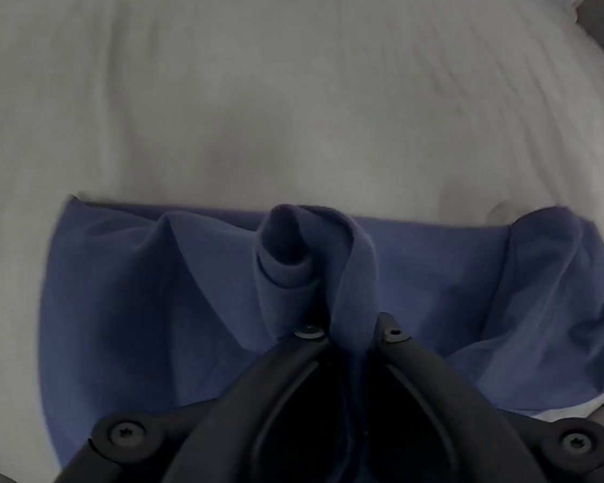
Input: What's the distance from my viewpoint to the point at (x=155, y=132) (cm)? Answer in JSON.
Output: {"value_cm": 17.0}
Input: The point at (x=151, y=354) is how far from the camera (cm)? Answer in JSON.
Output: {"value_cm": 13.8}
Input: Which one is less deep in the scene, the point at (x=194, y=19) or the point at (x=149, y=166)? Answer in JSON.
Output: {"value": "point at (x=149, y=166)"}
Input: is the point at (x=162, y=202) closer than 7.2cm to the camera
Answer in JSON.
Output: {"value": false}
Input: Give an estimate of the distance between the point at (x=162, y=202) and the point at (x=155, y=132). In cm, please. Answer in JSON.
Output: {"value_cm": 4.6}
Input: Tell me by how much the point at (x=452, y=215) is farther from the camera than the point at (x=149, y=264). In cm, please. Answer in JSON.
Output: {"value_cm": 6.5}
